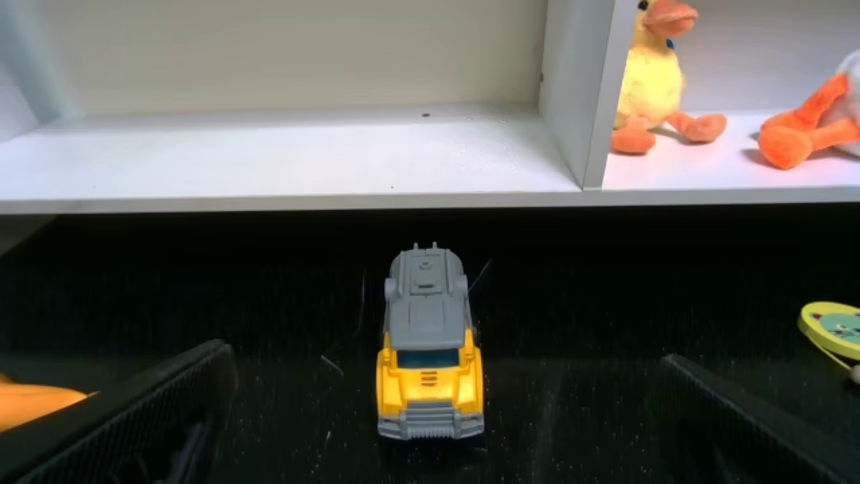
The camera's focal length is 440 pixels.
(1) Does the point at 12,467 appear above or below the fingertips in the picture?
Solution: below
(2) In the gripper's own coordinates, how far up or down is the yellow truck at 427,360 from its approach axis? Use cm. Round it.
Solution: down 8
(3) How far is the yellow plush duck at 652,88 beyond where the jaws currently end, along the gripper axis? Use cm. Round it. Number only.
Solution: 29
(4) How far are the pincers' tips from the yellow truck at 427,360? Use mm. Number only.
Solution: 135
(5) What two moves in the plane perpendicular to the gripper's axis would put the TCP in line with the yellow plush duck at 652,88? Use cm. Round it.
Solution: right 16 and up 3
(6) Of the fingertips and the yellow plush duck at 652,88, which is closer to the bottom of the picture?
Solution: the fingertips
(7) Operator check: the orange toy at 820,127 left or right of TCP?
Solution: right
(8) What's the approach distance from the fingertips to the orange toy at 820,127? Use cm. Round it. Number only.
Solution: 26
